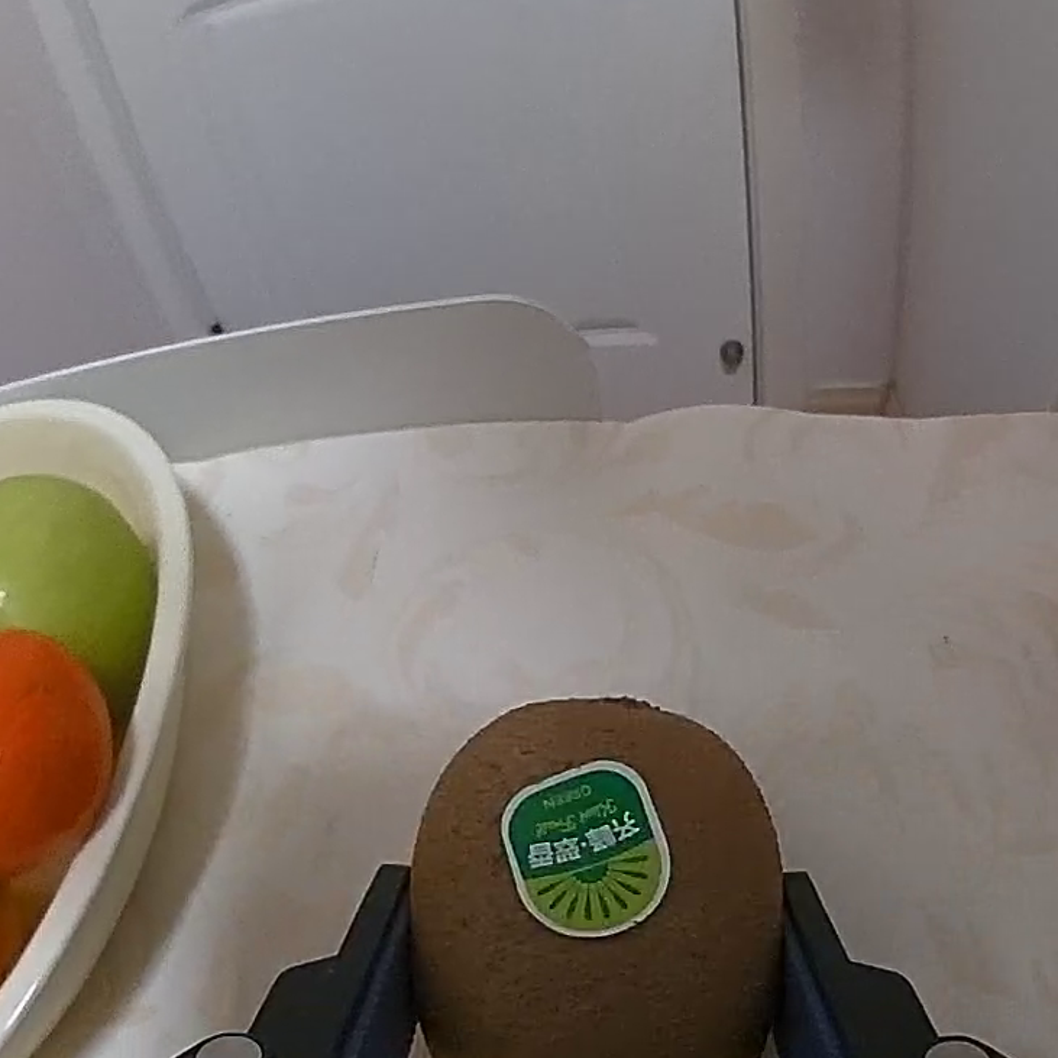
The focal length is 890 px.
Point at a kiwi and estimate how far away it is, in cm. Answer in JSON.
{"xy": [598, 1035], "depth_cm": 8.5}
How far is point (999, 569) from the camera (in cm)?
15.8
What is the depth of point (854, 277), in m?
1.03
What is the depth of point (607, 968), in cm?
8.6
